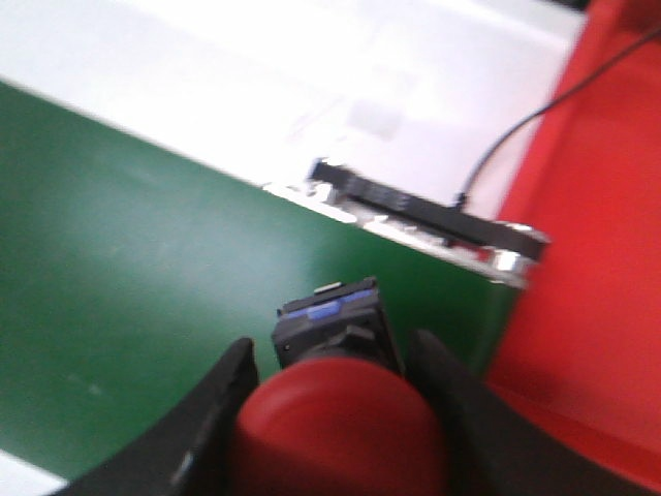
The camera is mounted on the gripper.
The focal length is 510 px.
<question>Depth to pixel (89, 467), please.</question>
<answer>About 0.224m</answer>
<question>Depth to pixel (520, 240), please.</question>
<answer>About 0.222m</answer>
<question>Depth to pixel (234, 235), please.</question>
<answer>About 0.229m</answer>
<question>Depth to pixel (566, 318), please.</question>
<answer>About 0.285m</answer>
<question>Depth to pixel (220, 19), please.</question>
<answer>About 0.312m</answer>
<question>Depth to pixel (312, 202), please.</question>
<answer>About 0.228m</answer>
